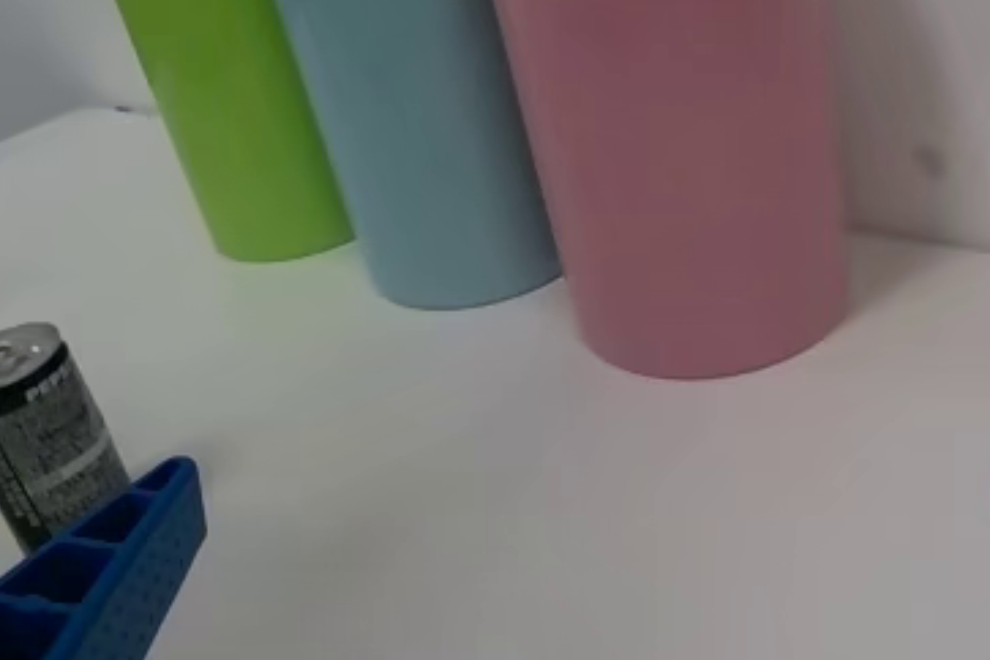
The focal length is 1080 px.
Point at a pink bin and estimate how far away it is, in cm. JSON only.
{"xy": [675, 72], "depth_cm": 46.1}
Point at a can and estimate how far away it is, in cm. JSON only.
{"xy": [20, 413], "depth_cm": 44.7}
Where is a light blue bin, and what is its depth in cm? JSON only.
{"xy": [394, 31], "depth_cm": 55.5}
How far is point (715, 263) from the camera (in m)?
0.502
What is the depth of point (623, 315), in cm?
53.3
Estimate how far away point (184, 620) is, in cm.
44.1
